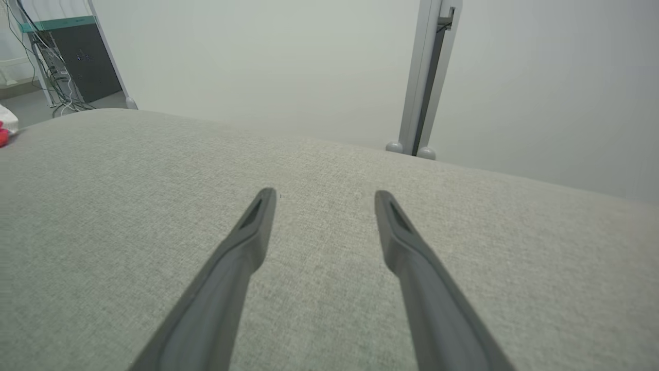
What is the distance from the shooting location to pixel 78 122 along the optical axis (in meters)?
0.39

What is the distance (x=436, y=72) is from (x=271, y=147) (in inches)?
14.37

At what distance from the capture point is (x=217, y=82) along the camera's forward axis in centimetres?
71.3

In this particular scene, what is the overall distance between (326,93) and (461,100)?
0.935ft

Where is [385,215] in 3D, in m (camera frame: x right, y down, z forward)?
(0.021, 0.012, 0.092)

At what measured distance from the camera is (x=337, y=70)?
549mm

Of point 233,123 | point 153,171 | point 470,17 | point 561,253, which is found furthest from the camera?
point 233,123

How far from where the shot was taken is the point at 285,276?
14.2 centimetres

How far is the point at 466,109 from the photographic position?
0.48 m

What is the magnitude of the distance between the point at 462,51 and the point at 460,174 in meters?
0.30

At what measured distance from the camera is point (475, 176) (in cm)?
25.2

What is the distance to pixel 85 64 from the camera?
1662 millimetres

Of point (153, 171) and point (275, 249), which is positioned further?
point (153, 171)

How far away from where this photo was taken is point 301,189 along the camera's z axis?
0.709 feet

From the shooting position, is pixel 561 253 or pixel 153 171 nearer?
pixel 561 253

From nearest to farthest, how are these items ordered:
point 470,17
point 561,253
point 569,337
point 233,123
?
point 569,337, point 561,253, point 470,17, point 233,123

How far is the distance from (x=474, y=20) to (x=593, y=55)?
0.610ft

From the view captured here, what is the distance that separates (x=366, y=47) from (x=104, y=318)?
1.775 feet

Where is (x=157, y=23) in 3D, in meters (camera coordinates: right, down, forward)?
(-0.481, -0.449, 0.694)

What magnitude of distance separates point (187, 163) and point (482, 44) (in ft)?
1.60

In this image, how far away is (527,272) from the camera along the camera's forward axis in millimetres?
147

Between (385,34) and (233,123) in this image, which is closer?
(385,34)

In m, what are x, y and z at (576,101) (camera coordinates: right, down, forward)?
(0.412, -0.132, 0.398)
